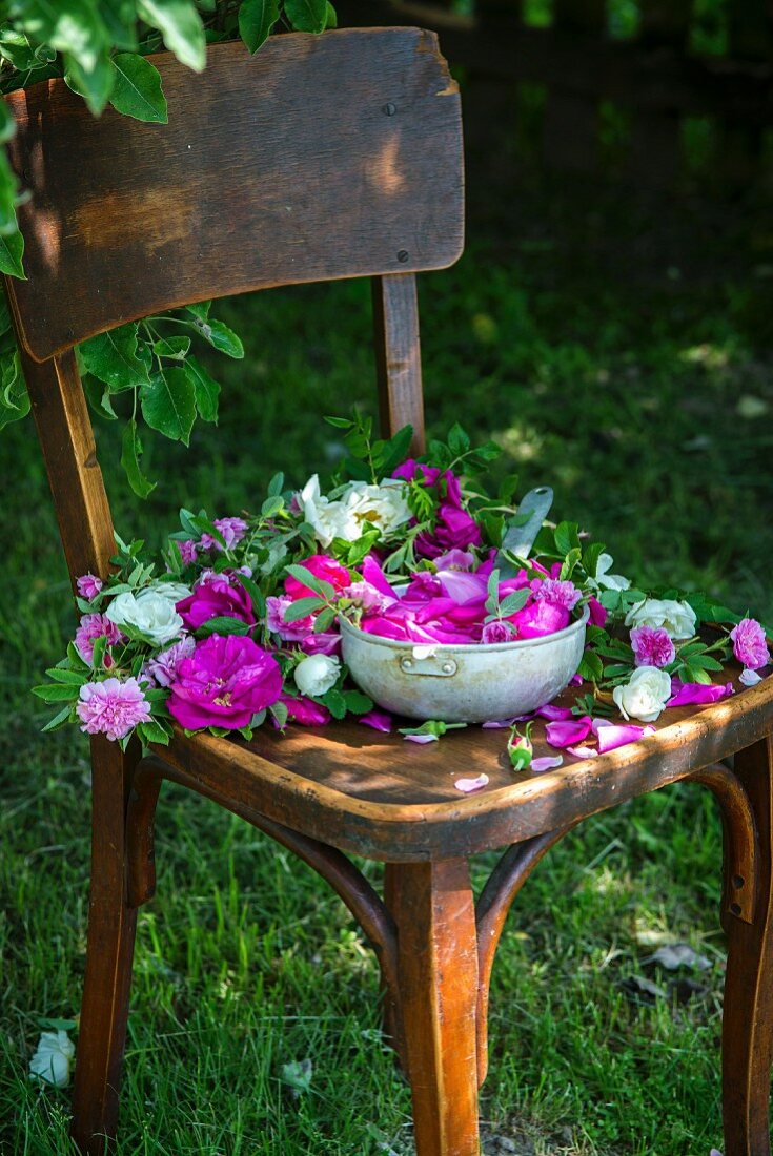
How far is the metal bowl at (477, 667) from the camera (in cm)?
218.6
